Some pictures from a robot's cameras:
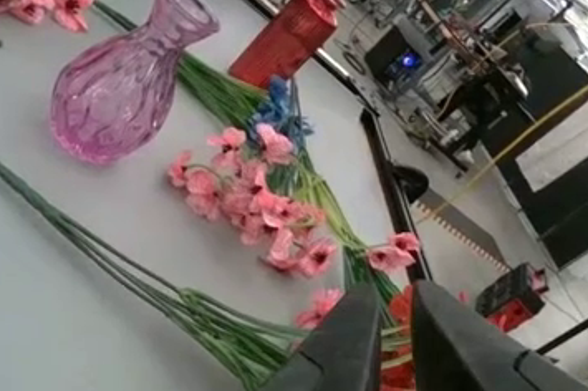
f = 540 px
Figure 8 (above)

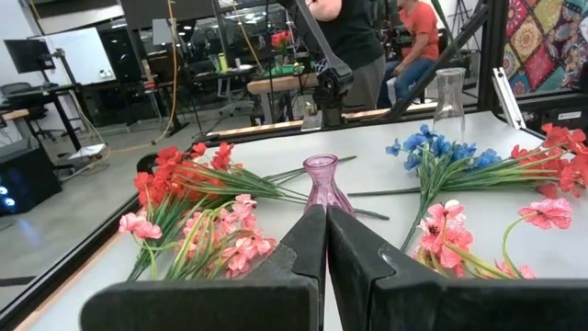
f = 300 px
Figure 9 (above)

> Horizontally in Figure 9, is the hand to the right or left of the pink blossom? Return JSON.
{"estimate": "left"}
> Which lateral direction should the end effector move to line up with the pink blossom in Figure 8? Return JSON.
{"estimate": "left"}
